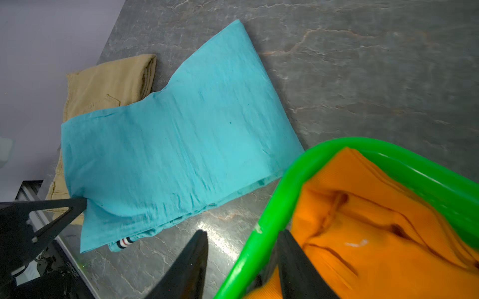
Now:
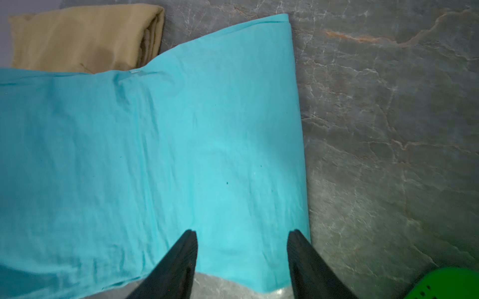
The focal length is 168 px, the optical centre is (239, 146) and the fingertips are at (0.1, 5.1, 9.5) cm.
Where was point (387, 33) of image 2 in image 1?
[279, 47]
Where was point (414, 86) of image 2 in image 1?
[296, 74]
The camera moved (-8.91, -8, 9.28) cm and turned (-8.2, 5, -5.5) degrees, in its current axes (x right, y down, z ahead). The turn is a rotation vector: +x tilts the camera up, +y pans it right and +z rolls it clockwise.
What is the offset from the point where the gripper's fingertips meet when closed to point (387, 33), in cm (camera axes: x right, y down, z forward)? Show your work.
Match in image 1: (279, 47)
Lens distortion: small
With the camera's turn undone = (279, 47) rotated by (8.2, -5, 5.5) degrees = (278, 18)
Parallax in x = 278 − 387 = -109 px
Pixels from centre = 278 − 239 = 39 px
Depth = (focal length × move right − pixels from centre × move ahead) ÷ parallax = (168 × (-8.91) − 39 × 9.28) ÷ (-109) = (-1496.88 − 361.92) ÷ (-109) = -1858.8 ÷ (-109) = 17.1 cm
Right of the camera ≈ 15.1 cm
Down from the camera ≈ -10.8 cm
Offset = (right, down, depth) − fingertips = (15.1, -10.8, 17.1) − (0.1, 5.1, 9.5) = (15.0, -15.9, 7.6) cm
Is that point where the fingertips would close? no
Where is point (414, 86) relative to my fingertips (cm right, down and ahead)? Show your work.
Match in image 1: (296, 74)
Lens distortion: small
With the camera's turn undone = (296, 74) rotated by (8.2, -5, 5.5) degrees = (292, 52)
Parallax in x = 292 − 414 = -122 px
Pixels from centre = 292 − 239 = 53 px
Depth = (focal length × move right − pixels from centre × move ahead) ÷ parallax = (168 × (-8.91) − 53 × 9.28) ÷ (-122) = (-1496.88 − 491.84) ÷ (-122) = -1988.72 ÷ (-122) = 16.3 cm
Right of the camera ≈ 17.0 cm
Down from the camera ≈ -5.4 cm
Offset = (right, down, depth) − fingertips = (17.0, -5.4, 16.3) − (0.1, 5.1, 9.5) = (16.9, -10.5, 6.8) cm
Is that point where the fingertips would close? no
